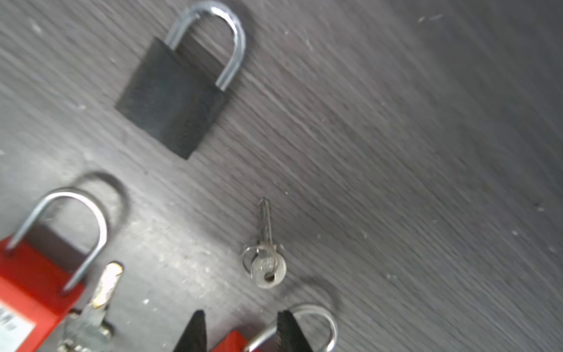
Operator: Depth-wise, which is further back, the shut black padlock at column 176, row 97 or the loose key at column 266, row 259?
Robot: The loose key
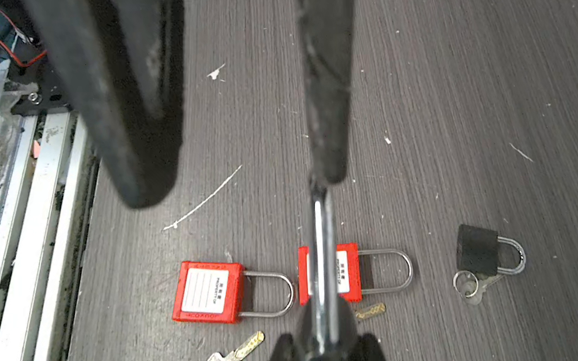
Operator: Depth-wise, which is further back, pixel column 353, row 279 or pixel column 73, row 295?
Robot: Pixel column 73, row 295
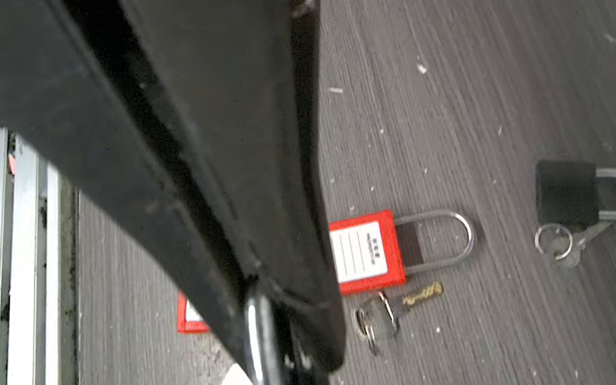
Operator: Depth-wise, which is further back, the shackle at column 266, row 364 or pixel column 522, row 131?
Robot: Pixel column 522, row 131
